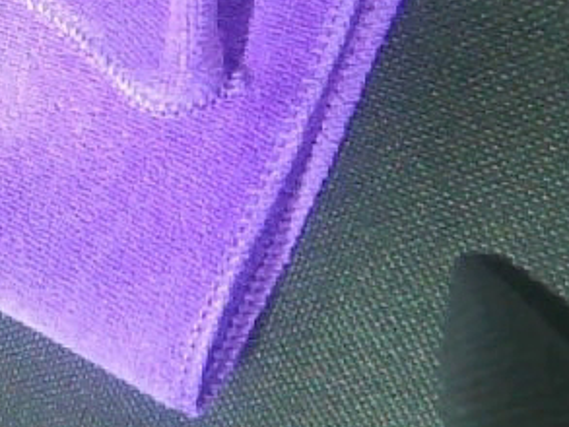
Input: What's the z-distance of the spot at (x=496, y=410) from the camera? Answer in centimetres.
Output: about 11.1 centimetres
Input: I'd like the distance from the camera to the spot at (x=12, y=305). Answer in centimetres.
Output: about 21.3 centimetres
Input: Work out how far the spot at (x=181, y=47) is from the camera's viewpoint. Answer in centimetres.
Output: about 18.3 centimetres
